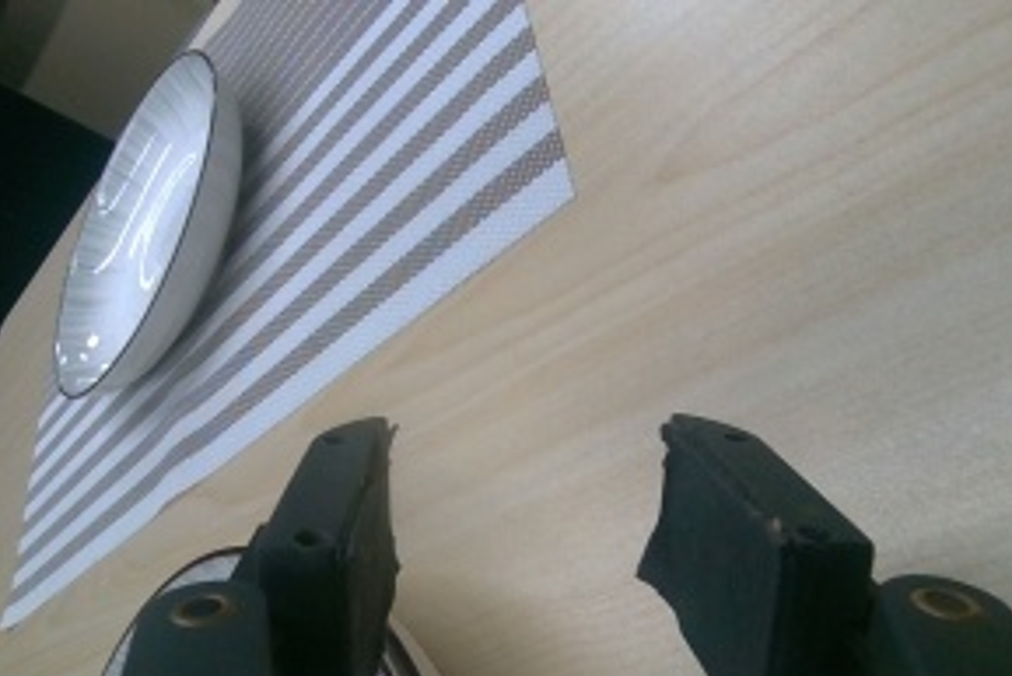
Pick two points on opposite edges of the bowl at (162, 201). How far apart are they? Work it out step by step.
Real span ≈ 16.9 cm
Opposite edges: (99, 392), (209, 63)
Span in pixels = sqrt((209 - 99)^2 + (392 - 63)^2) = 347 px
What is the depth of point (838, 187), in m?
0.15
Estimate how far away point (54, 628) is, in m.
0.41
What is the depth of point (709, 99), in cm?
17.6
